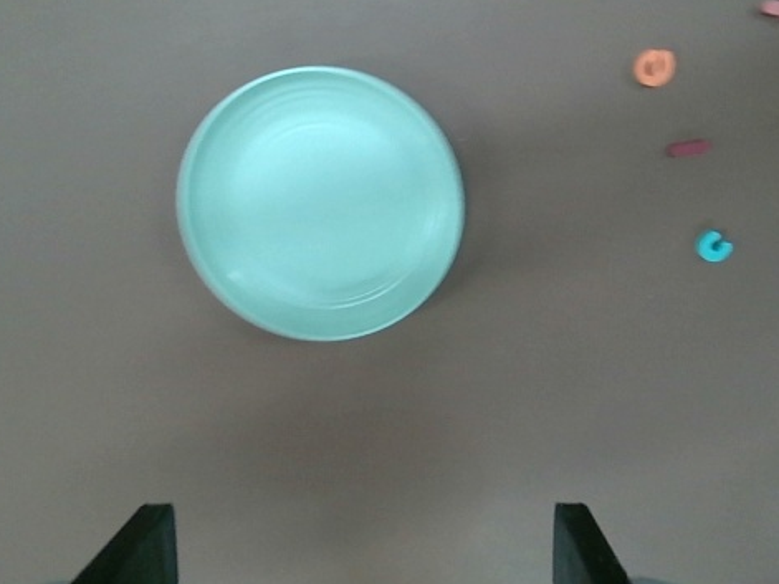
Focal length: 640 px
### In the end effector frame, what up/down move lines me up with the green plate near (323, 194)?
Up 9.4 cm

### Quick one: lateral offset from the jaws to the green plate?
Left 5.1 cm

